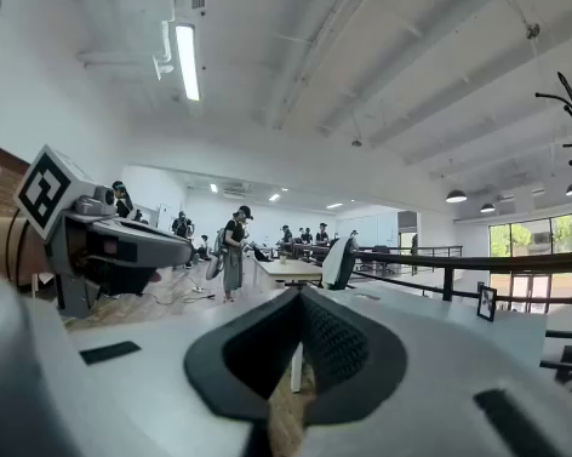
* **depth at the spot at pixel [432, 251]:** 203.0 in
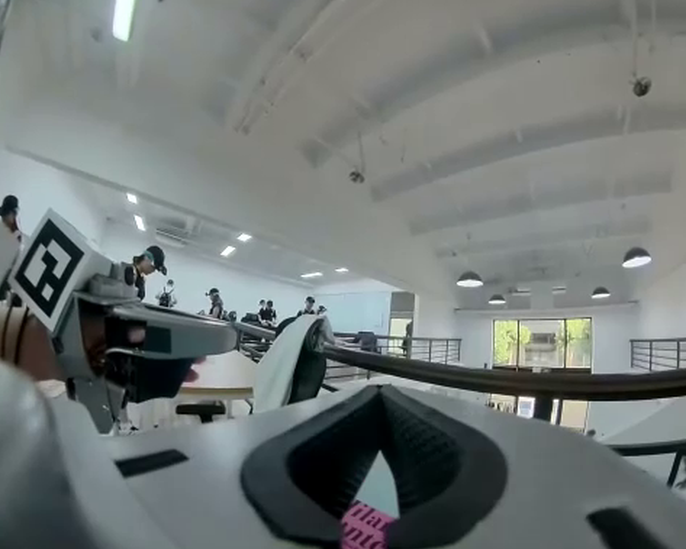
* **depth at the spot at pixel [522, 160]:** 92.8 in
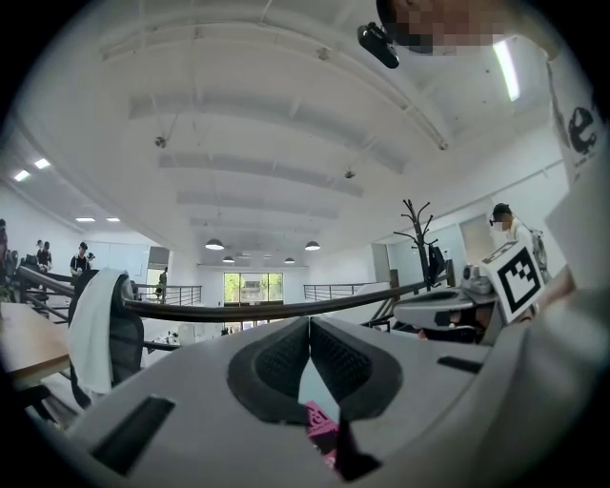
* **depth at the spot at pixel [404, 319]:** 5.8 in
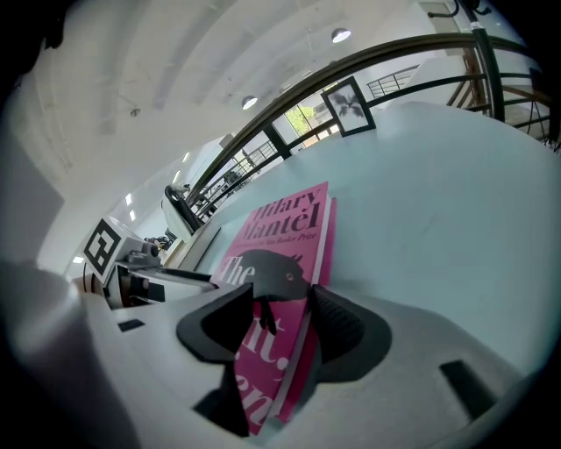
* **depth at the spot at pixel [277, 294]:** 3.8 in
